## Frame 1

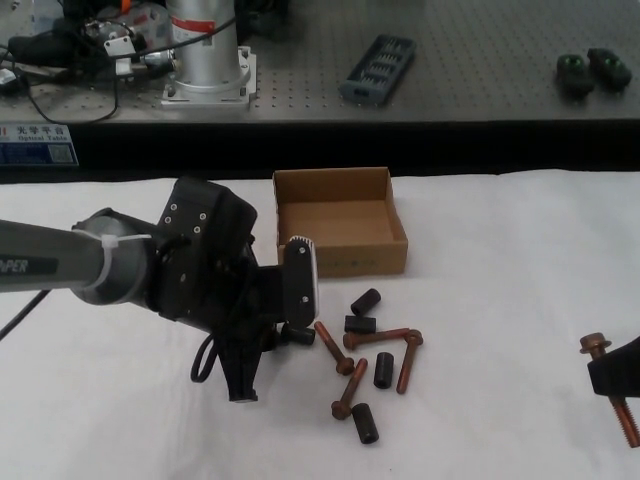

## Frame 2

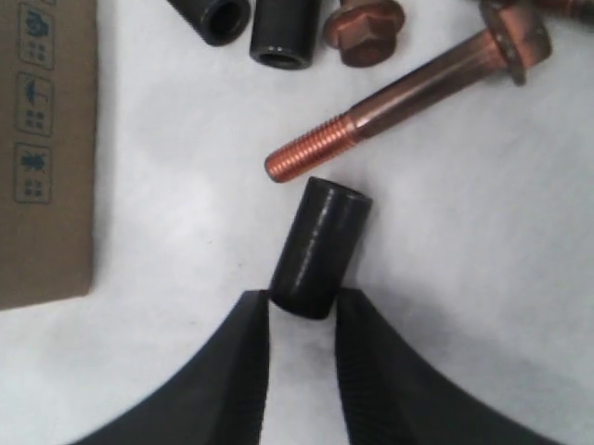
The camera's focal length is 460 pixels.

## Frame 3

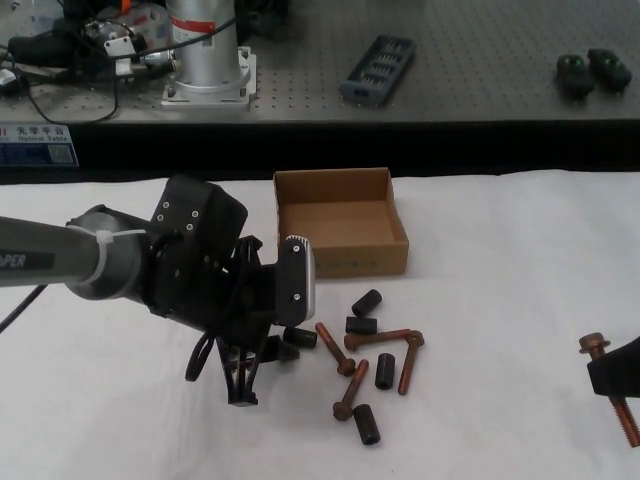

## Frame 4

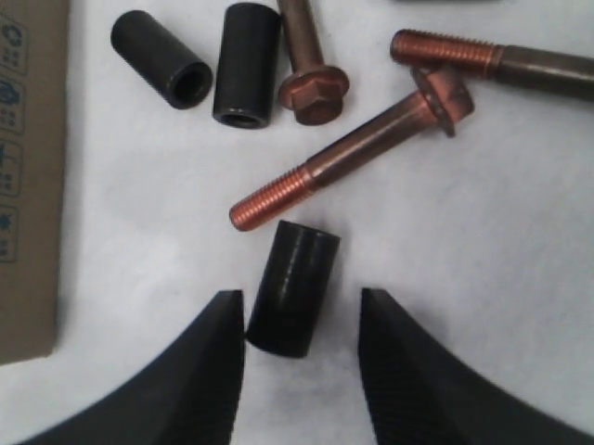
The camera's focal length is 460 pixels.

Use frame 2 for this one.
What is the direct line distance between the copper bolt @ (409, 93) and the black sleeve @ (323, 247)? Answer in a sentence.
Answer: It comes to 4.6 cm.
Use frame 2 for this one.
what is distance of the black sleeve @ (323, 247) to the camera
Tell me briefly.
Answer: 11.9 cm or so.
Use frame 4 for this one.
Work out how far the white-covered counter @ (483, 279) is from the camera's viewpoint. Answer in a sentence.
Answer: The depth is 12.6 cm.
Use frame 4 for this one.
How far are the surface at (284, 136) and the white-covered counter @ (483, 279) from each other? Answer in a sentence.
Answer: They're about 7.4 cm apart.
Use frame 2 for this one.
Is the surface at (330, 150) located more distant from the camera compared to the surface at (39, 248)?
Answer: no
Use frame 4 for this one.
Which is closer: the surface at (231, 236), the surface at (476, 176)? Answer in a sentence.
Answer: That's the surface at (476, 176).
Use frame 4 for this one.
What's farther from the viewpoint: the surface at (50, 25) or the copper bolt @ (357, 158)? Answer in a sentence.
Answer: That's the surface at (50, 25).
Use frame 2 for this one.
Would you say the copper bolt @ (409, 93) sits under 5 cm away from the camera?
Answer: no
